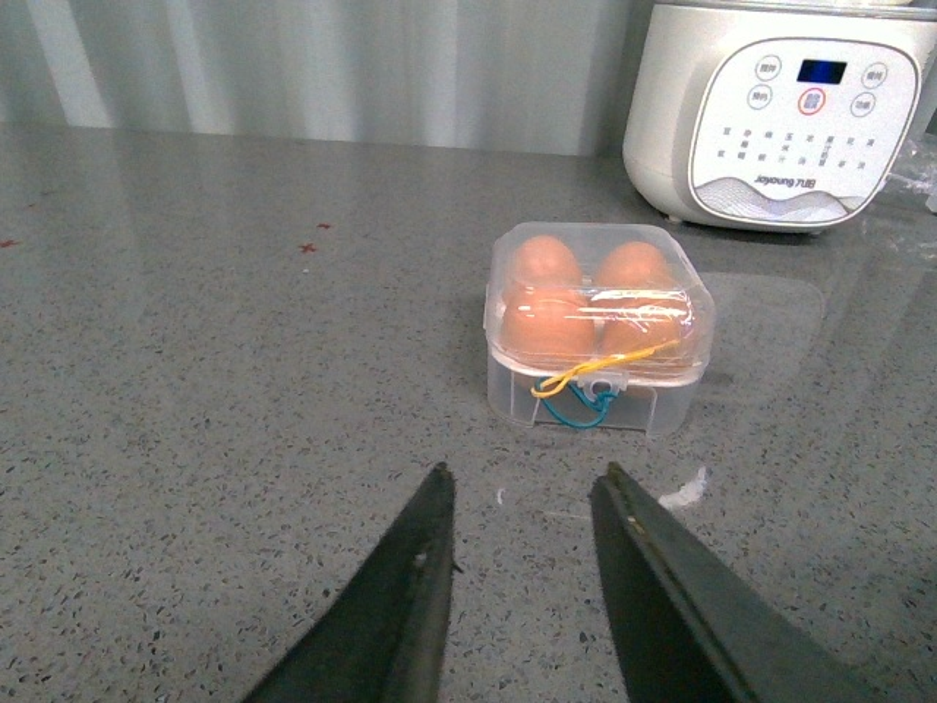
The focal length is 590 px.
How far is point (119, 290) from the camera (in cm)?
36.4
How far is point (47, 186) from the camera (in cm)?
53.0
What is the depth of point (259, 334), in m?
0.327
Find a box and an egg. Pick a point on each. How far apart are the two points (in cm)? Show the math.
Box: pixel (600, 311), depth ≈ 24.5 cm
Egg: pixel (548, 328), depth ≈ 24.5 cm
Gap across the image ≈ 2.3 cm
Depth gap = 24.5 - 24.5 = 0.0 cm
Straight-line distance = √(gap across the image² + depth gap²) = √(2.3² + 0.0²) = 2.3 cm
